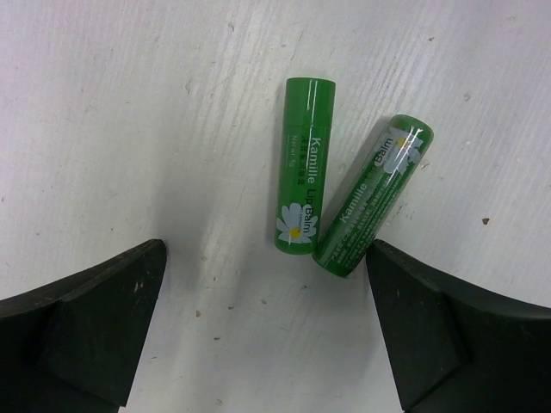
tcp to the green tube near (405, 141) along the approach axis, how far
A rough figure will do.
2 cm.
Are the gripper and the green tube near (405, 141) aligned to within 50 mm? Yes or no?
No.
